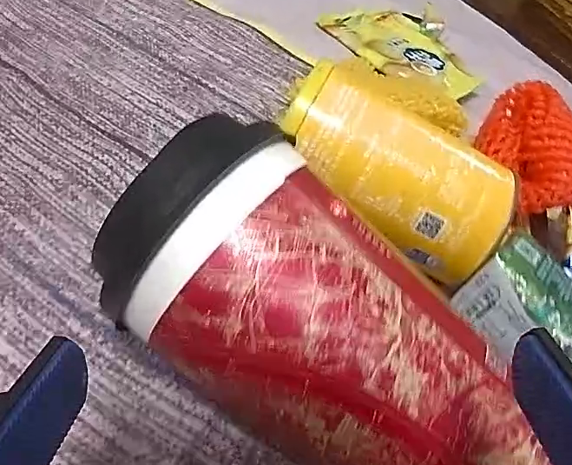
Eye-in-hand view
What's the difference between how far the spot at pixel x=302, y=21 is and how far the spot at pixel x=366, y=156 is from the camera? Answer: 17.5 cm
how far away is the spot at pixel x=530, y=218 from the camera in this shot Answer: 29.5 cm
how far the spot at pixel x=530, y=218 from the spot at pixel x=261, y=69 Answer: 19.6 cm
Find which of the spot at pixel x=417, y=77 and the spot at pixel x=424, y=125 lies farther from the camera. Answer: the spot at pixel x=417, y=77
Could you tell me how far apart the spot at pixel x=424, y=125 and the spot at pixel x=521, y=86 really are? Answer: 12.0 cm
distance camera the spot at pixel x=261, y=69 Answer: 34.0 cm
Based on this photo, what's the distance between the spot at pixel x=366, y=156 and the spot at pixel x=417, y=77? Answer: 18.8 cm
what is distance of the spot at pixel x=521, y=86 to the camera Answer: 30.8 cm
